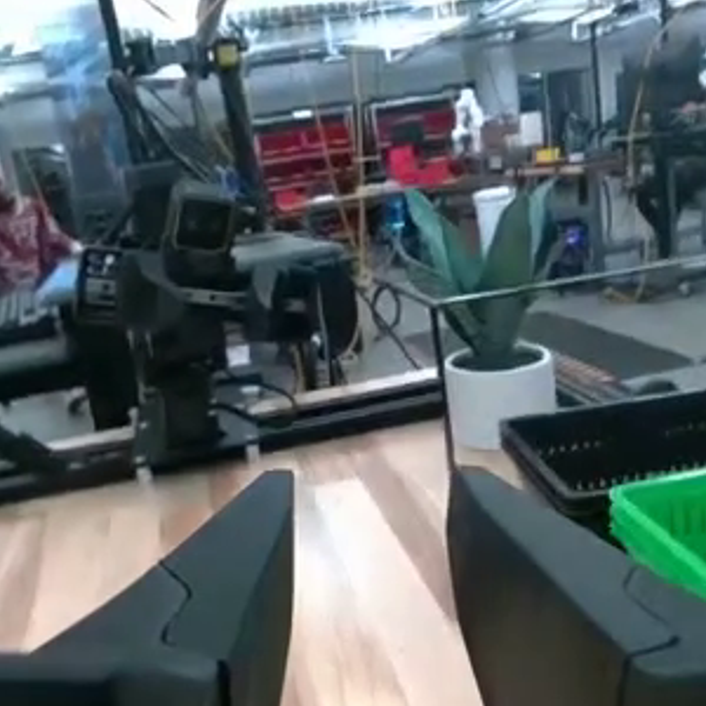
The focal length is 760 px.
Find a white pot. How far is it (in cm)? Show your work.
Pixel: (493, 394)
Opposite edges: (449, 404), (553, 388)
Apparent size = sqrt((553 - 449)**2 + (404 - 388)**2) = 105 px
Physical size ~ 9.8 cm
Distance from the camera = focal length * physical size / apparent size = 760 * 9.8 / 105 = 70.9 cm
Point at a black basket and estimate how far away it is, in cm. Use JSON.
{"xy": [582, 450], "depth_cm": 44.5}
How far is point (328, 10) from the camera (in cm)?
396.8
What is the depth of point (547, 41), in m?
4.099
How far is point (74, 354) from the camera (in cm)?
120.2
